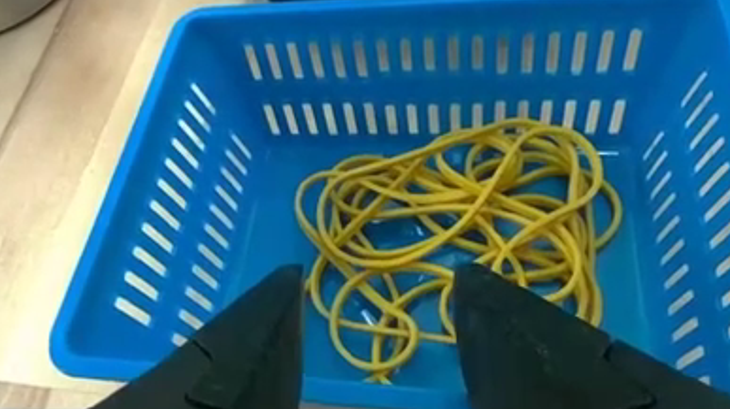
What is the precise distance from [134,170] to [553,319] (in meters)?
0.115

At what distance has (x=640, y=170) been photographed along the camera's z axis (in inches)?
7.54

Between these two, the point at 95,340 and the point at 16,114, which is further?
the point at 16,114

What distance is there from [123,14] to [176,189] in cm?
15.3

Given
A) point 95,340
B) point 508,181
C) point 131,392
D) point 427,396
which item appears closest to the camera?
point 131,392

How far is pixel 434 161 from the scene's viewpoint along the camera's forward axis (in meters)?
0.204

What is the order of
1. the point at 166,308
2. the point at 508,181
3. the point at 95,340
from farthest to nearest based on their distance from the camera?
the point at 508,181 → the point at 166,308 → the point at 95,340

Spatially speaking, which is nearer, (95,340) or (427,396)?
(427,396)

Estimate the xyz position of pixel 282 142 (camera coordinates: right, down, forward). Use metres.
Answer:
(-0.030, -0.022, 0.217)

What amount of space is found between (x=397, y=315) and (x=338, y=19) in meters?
0.086

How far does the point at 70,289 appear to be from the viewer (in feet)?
0.450

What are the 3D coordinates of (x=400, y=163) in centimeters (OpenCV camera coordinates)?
(1.1, -1.3, 19.3)

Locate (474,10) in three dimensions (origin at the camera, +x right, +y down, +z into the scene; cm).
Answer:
(3.0, -5.4, 16.8)

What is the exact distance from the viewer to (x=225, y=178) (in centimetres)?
19.7

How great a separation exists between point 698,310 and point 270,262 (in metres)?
0.119

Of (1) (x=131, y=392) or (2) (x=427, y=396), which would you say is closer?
(1) (x=131, y=392)

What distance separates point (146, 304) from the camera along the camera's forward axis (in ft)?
0.512

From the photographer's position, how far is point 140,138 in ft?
0.524

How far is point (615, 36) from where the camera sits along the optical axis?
0.170 m

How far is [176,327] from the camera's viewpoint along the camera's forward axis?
0.550ft

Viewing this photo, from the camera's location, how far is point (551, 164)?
195 millimetres

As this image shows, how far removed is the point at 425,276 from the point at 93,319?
94 mm
